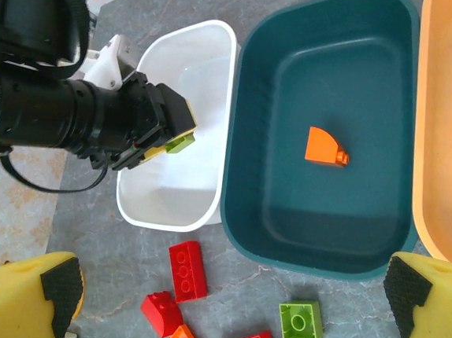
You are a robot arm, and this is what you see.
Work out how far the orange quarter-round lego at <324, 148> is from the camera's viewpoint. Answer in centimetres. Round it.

28 cm

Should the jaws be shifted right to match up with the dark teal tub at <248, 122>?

yep

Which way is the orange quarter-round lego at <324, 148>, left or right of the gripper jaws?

right

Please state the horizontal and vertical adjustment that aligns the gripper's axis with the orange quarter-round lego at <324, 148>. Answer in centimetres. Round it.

right by 9 cm, then down by 5 cm

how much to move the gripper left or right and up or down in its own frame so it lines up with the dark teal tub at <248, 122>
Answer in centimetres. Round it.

right by 2 cm, then down by 4 cm

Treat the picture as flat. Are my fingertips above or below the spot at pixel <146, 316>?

above

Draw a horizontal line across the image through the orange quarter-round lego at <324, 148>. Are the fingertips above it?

nope

